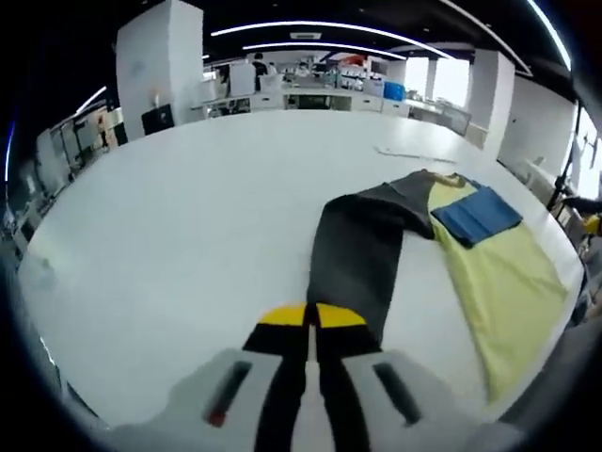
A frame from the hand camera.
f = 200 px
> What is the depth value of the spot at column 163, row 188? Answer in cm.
33.8cm
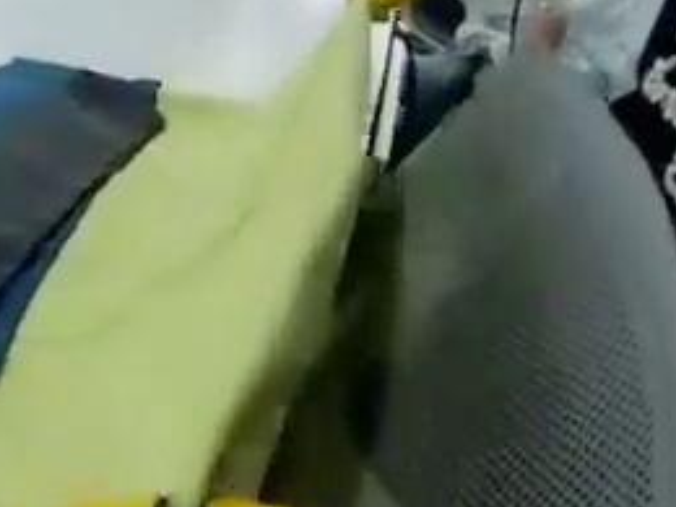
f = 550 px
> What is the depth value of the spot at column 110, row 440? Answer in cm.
21.3cm
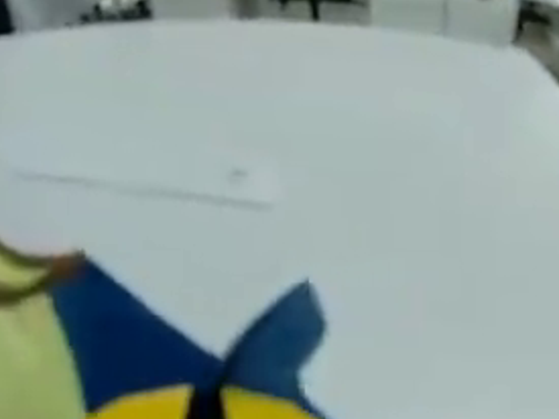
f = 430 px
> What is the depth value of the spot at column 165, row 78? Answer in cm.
60.5cm
